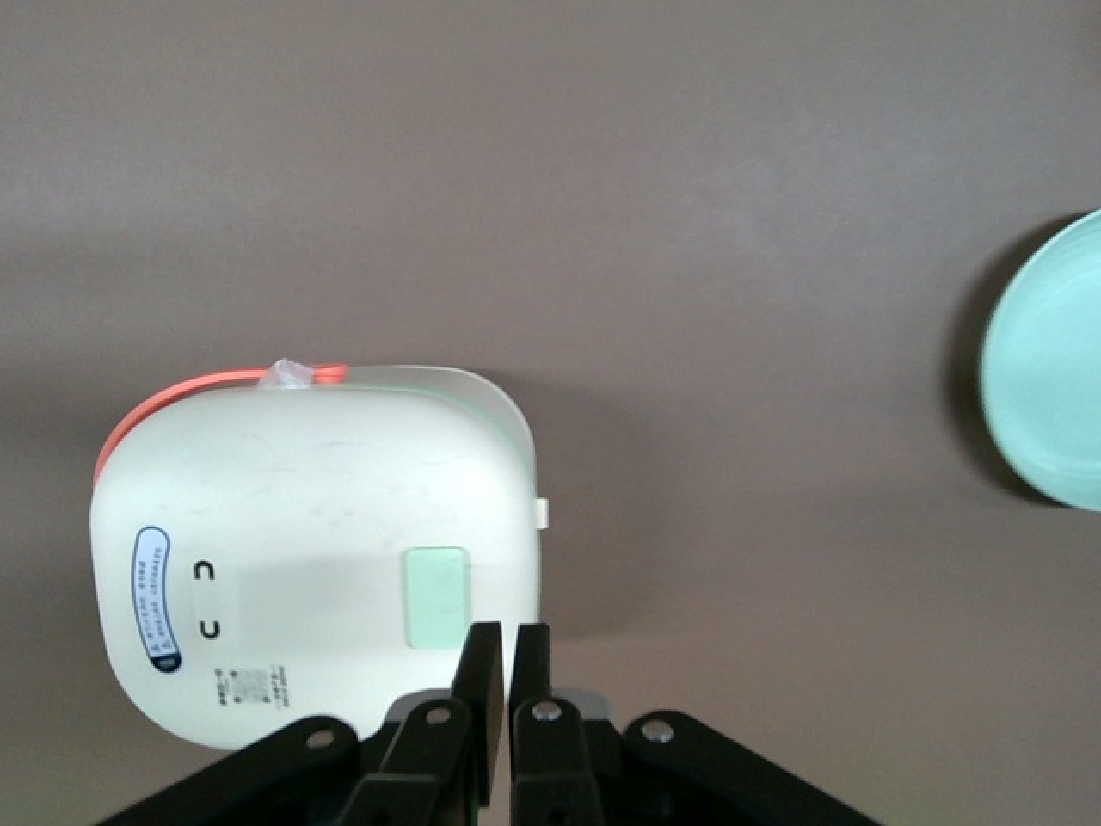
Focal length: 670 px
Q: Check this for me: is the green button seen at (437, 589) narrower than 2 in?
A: Yes
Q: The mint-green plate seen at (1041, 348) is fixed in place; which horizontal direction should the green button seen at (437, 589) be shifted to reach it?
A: Right
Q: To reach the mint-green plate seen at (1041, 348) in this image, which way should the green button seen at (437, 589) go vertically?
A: Up
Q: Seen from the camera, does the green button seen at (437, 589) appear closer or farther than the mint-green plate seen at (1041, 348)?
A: Closer
